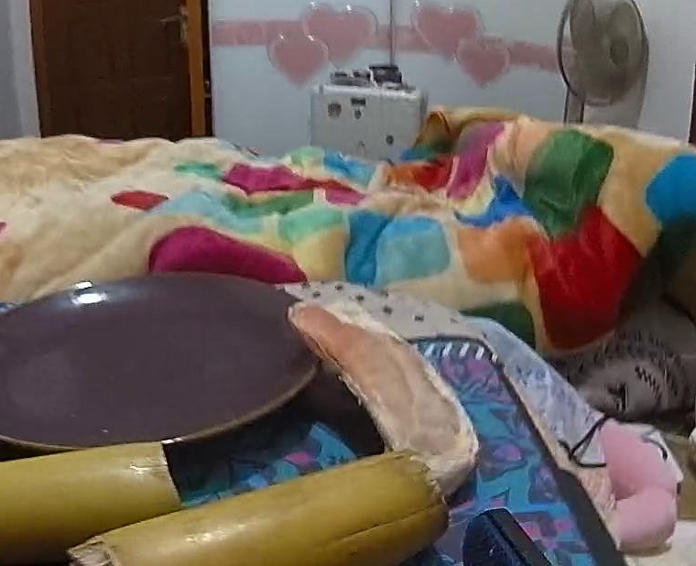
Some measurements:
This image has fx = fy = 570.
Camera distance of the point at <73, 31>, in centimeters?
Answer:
236.1 cm.
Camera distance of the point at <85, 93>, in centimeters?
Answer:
248.4 cm.
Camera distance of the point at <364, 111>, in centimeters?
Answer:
174.3 cm.
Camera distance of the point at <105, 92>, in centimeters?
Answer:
249.2 cm.
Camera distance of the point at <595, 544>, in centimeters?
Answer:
18.0 cm.
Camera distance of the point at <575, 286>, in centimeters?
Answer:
58.0 cm.
